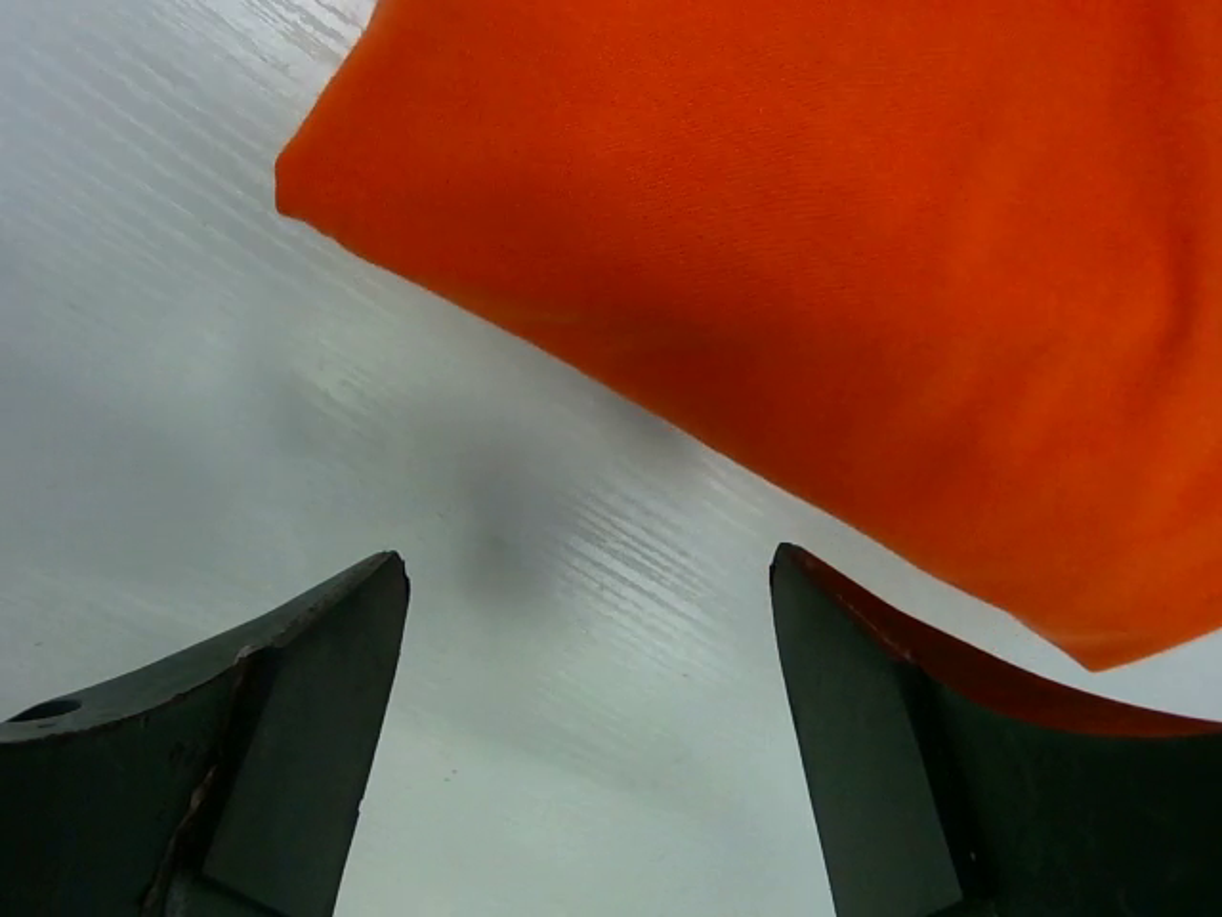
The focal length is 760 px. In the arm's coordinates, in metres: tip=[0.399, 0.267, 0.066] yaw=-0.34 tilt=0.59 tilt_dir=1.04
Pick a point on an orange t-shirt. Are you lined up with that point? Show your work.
Orange t-shirt: at (898, 247)
Going straight down, the gripper lands at: (575, 501)
Error right in the picture ≈ 0.057 m
Error up in the picture ≈ 0.060 m
Picture right, in the arm's axes = (cos(yaw), sin(yaw)) = (cos(-0.34), sin(-0.34)) = (0.943, -0.333)
Picture up, in the arm's axes = (-sin(yaw), cos(yaw)) = (0.333, 0.943)
Move = error right × picture right + error up × picture up = 0.057 × (0.943, -0.333) + 0.060 × (0.333, 0.943) = (0.074, 0.038) m
New position = tip + move = (0.399, 0.267) + (0.074, 0.038) = (0.473, 0.305) m
Length of the move = √(0.074² + 0.038²) = 0.083 m
Lined up (within 0.02 m)? 0.083 ≥ 0.02, so no
